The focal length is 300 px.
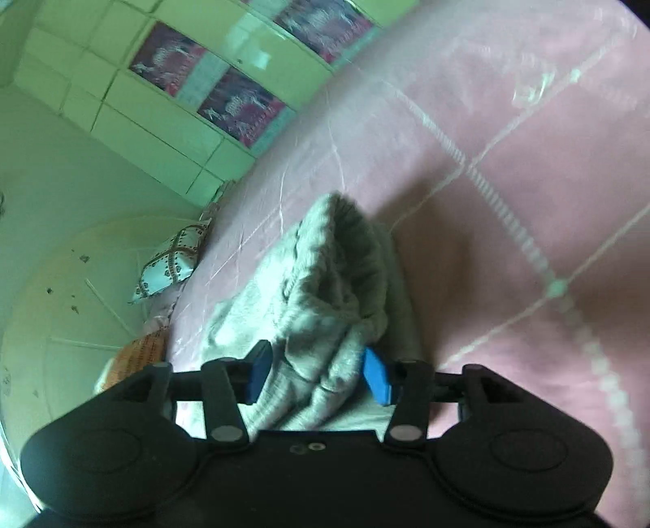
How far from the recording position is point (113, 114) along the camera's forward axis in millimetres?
1605

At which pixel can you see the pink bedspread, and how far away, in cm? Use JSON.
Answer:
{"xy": [507, 162], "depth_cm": 20.2}

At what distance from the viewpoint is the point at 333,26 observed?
1.38 meters

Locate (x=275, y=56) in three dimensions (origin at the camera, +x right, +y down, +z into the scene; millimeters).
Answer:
(-278, -1361, 1505)

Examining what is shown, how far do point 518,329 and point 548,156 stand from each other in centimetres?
14.1

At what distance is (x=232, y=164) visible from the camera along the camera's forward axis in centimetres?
201.3

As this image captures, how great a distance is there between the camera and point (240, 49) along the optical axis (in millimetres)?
1450

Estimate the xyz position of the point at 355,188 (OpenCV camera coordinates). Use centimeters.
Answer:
(4.8, -11.9, 39.9)

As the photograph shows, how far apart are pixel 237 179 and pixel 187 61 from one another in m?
0.96

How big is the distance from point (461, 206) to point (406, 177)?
106mm

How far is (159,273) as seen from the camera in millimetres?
1161

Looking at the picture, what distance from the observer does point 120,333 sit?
4.010 feet

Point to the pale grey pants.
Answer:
(325, 293)

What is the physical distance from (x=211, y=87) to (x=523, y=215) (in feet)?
6.73

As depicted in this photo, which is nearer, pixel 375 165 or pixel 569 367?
pixel 569 367

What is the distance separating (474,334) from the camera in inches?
6.25

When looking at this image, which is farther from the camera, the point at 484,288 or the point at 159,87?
the point at 159,87

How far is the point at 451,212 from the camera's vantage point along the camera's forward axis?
0.23 m

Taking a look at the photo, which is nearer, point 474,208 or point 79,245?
point 474,208

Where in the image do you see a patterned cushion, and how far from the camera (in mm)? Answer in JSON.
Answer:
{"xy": [170, 260], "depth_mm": 1159}
